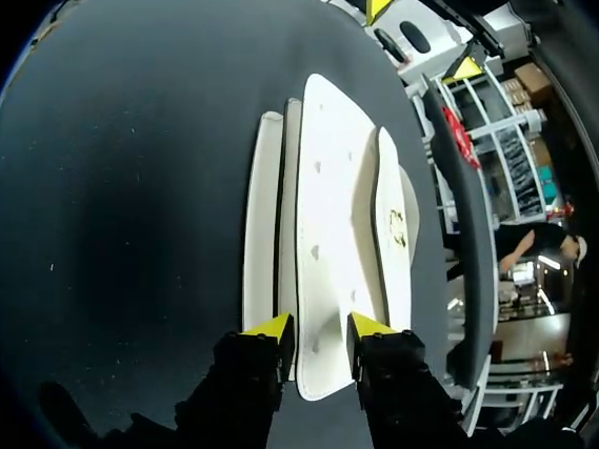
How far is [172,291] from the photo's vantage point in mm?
112

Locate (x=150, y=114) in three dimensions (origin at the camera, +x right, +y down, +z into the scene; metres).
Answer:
(-0.108, -0.078, 0.118)

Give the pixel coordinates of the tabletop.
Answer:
[130, 180]

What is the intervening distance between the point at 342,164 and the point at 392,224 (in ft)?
0.175

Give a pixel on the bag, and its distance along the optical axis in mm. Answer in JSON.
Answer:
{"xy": [334, 200], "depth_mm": 120}

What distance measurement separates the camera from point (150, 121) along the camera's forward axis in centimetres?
11.8

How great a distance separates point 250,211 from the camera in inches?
5.90

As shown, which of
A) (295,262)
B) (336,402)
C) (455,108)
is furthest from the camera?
(455,108)

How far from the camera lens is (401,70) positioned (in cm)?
261.2

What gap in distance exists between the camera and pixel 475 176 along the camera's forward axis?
100.6 cm

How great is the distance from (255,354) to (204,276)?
7.0 cm

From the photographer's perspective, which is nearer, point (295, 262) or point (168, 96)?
point (295, 262)

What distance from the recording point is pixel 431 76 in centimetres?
249.9

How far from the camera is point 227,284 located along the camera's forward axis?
13.4 cm

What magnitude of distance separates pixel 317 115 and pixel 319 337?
12.1 centimetres

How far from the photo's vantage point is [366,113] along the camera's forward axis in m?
0.293

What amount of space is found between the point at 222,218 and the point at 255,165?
0.151ft

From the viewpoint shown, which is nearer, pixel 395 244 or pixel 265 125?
pixel 395 244

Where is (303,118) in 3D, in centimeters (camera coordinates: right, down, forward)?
(0.1, -5.8, 11.3)
